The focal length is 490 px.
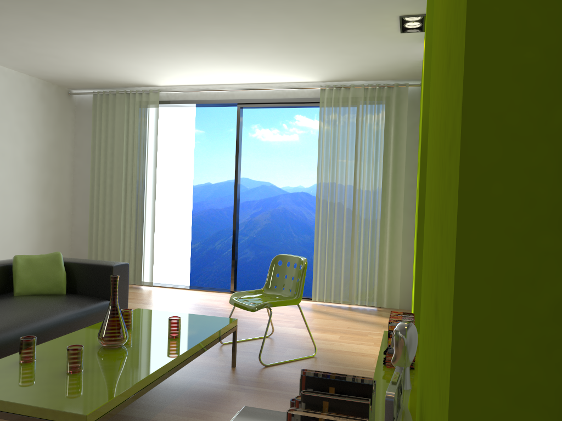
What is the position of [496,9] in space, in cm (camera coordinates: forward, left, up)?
(41, -18, 17)

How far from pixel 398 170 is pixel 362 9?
2347mm

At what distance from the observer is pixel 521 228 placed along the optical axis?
41cm

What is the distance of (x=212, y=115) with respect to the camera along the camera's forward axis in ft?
40.2

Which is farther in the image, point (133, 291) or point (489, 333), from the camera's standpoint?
point (133, 291)

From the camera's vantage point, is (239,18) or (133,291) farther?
(133,291)

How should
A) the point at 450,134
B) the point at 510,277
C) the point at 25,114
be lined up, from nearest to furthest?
the point at 510,277 → the point at 450,134 → the point at 25,114

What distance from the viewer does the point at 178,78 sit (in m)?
5.86

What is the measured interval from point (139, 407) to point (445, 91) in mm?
2667

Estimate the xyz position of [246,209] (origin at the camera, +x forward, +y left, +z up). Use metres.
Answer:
(12.43, 0.88, 0.02)

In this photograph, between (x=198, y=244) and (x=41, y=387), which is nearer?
(x=41, y=387)

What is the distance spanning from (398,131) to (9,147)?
4548mm

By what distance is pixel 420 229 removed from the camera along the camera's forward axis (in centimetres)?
322

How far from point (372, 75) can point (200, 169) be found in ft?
24.5

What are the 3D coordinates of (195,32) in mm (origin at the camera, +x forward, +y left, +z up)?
(4209, 743, 1540)

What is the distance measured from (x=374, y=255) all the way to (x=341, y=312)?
2.53 feet

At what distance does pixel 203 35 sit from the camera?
4.27m

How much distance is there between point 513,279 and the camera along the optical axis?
16.0 inches

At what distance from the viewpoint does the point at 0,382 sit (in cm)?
217

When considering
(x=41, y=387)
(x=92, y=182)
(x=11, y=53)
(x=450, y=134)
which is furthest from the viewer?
(x=92, y=182)

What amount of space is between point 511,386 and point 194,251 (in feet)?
39.5

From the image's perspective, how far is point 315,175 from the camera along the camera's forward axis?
1222 centimetres

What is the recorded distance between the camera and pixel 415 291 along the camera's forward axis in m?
3.23
